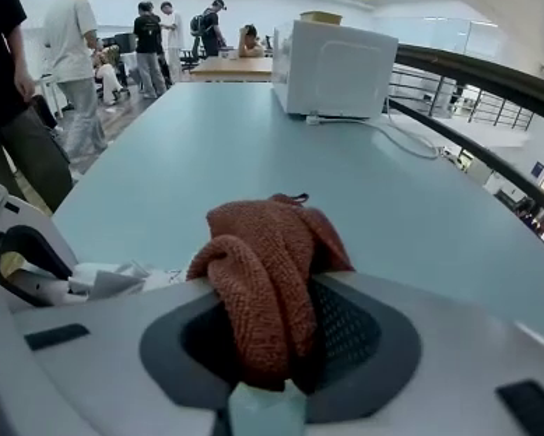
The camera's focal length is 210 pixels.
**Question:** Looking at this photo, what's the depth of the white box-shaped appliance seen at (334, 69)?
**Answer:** It's 42.6 cm away.

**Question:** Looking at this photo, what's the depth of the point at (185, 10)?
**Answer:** It's 358.7 cm away.

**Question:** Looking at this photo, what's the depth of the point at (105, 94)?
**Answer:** It's 280.0 cm away.

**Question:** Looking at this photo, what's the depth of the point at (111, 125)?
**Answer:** It's 237.4 cm away.

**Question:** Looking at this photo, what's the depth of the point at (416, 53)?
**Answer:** It's 48.2 cm away.

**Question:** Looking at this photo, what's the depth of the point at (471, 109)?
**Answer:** It's 304.6 cm away.

